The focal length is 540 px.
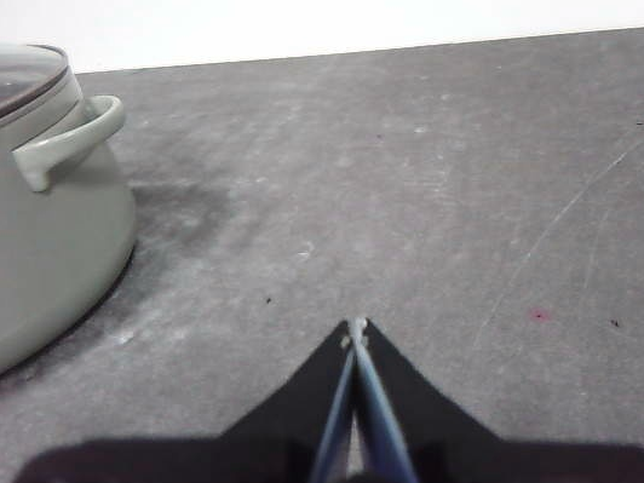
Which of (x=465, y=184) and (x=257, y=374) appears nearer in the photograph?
(x=257, y=374)

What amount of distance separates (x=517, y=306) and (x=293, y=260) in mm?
150

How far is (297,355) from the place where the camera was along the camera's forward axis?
30.0 centimetres

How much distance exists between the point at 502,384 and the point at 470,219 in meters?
0.145

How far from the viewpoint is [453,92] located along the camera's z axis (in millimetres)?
577

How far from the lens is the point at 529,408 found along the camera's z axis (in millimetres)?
246

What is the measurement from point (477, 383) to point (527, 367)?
1.03 inches

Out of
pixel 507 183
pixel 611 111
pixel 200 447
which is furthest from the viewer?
pixel 611 111

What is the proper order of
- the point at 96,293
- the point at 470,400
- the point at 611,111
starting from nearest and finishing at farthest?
the point at 470,400 → the point at 96,293 → the point at 611,111

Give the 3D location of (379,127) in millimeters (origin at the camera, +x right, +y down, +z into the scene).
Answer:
(57, -113, 533)

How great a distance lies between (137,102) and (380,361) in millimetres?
699

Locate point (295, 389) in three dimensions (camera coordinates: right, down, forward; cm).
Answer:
(-0.4, 2.6, 9.5)

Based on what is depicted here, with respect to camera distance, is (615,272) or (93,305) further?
(93,305)

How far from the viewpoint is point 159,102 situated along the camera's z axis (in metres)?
0.712

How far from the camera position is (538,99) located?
52.2 cm

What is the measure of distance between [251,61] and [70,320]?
1.874ft

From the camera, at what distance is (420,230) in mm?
376

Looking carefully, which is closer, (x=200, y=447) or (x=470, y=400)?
(x=200, y=447)

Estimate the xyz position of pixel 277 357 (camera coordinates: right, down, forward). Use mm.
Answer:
(-24, 64, 302)

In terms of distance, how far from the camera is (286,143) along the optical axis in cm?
54.0

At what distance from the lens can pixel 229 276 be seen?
0.371 meters

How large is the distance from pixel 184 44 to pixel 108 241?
0.573 metres

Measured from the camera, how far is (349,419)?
116 mm
